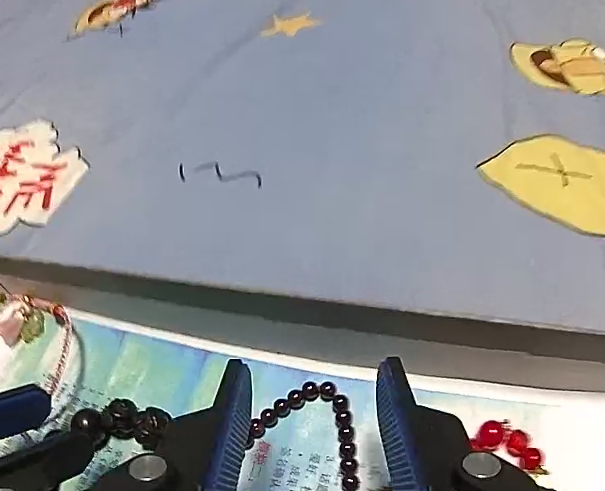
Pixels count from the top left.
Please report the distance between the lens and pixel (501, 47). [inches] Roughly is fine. I'd say 12 in.
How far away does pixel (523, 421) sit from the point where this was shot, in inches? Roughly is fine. Roughly 6 in.
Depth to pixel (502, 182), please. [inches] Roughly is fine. Maybe 9 in.
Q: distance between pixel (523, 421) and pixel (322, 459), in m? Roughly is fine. My estimate is 0.07 m.
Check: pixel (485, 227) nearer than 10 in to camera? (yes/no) Yes
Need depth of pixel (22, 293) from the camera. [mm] I'd estimate 212 mm.
